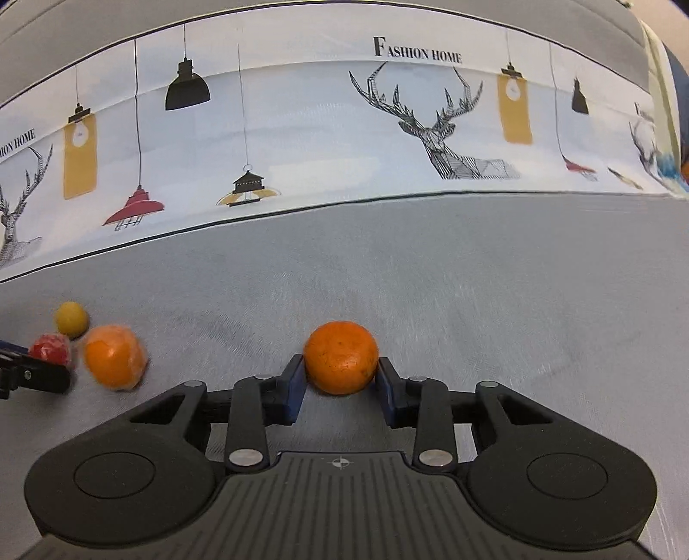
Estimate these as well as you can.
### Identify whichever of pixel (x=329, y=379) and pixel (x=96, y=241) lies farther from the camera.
pixel (x=96, y=241)

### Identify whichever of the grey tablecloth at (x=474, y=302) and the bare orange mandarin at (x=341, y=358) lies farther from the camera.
grey tablecloth

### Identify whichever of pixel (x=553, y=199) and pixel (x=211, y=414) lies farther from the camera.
pixel (x=553, y=199)

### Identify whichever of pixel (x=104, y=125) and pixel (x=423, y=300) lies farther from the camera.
pixel (x=104, y=125)

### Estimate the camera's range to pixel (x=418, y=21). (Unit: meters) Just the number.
0.304

